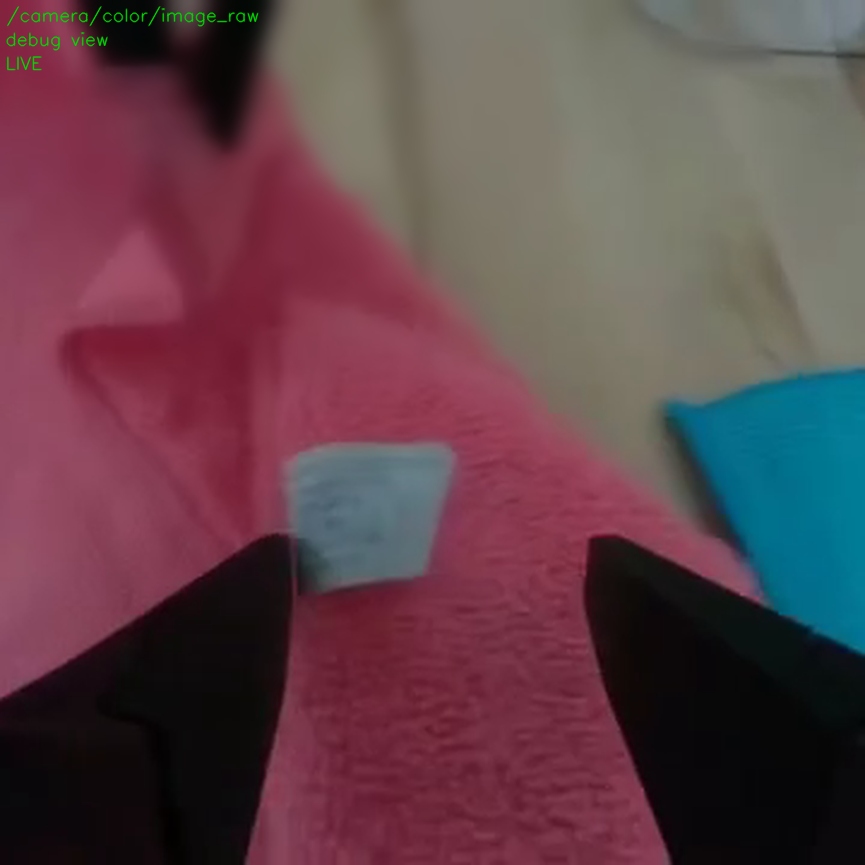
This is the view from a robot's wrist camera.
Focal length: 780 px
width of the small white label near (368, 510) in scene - 0.9 inches
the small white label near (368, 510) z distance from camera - 4.6 inches
